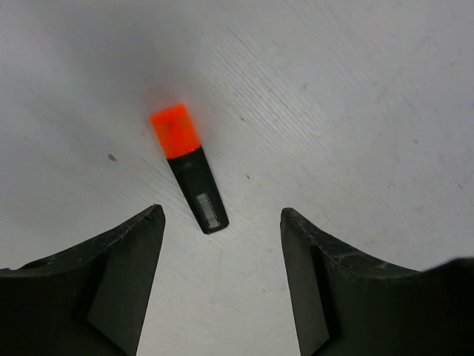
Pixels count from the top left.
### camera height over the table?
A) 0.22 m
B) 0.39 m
A

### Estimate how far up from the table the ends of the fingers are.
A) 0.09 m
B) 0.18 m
A

